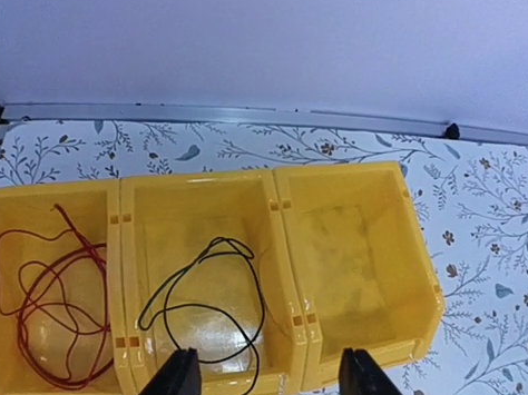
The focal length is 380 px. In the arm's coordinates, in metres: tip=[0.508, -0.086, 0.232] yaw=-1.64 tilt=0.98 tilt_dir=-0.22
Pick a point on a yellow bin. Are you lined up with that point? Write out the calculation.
Yellow bin: at (365, 278)
Spot straight below the gripper: (214, 368)
Offset right in the picture ≈ 0.143 m
Offset up in the picture ≈ 0.085 m
Picture right, in the arm's axes = (cos(yaw), sin(yaw)) = (cos(-1.64), sin(-1.64)) = (-0.069, -0.998)
Picture up, in the arm's axes = (-sin(yaw), cos(yaw)) = (0.998, -0.069)
Move = offset right × picture right + offset up × picture up = 0.143 × (-0.069, -0.998) + 0.085 × (0.998, -0.069) = (0.075, -0.149) m
Target = tip + move = (0.508, -0.086) + (0.075, -0.149) = (0.583, -0.235) m
Distance to move = √(0.075² + (-0.149)²) = 0.167 m
Lined up (within 0.02 m)? 0.167 ≥ 0.02, so no
